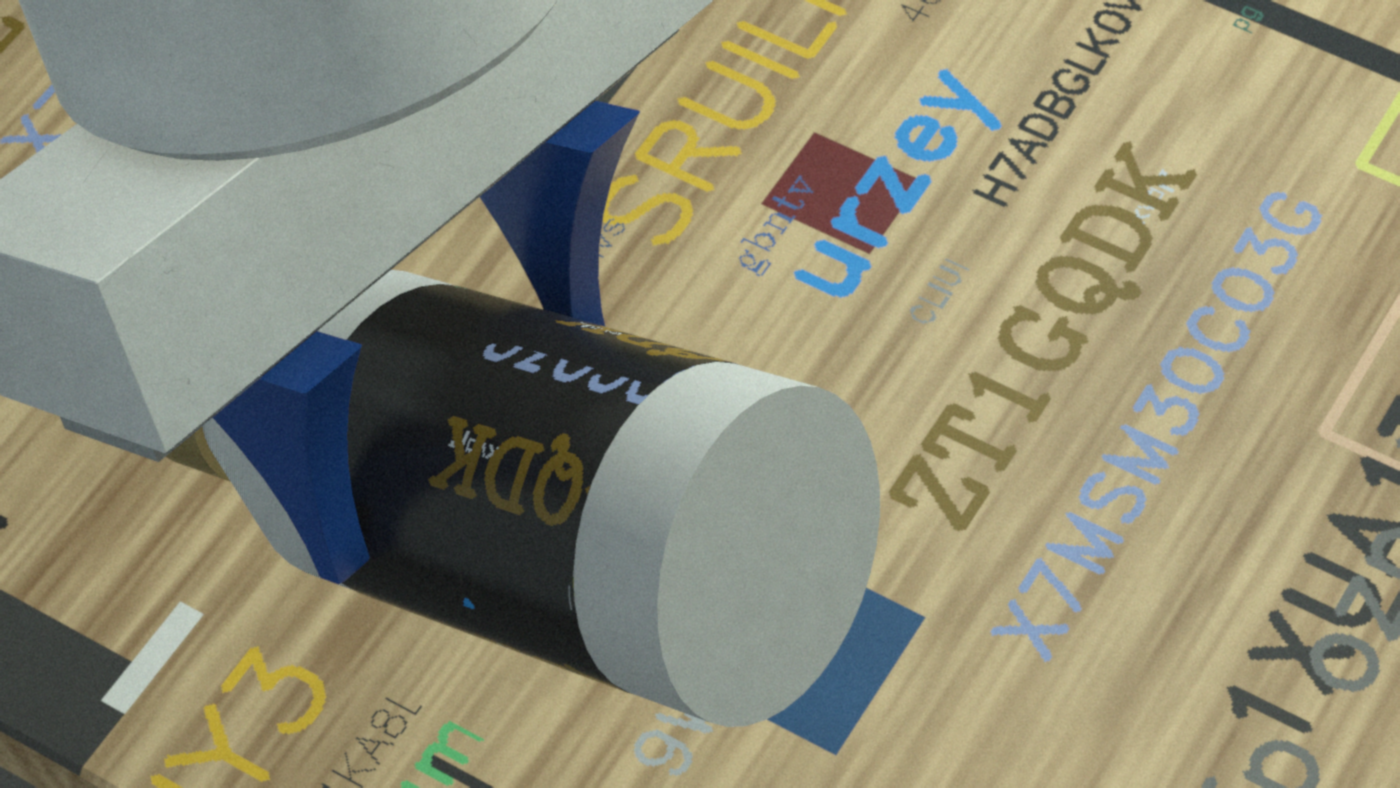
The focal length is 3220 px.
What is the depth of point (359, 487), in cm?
45.8
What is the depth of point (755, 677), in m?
0.445
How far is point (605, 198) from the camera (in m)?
0.474
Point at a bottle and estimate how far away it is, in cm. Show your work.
Location: (593, 498)
Endpoints: (347, 435), (866, 584)
Apparent span = √((866 − 347)² + (584 − 435)²) = 540 px
Actual span ≈ 7.7 cm
Distance = focal length × actual span / apparent span = 3220 × 7.7 / 540 = 45.9 cm
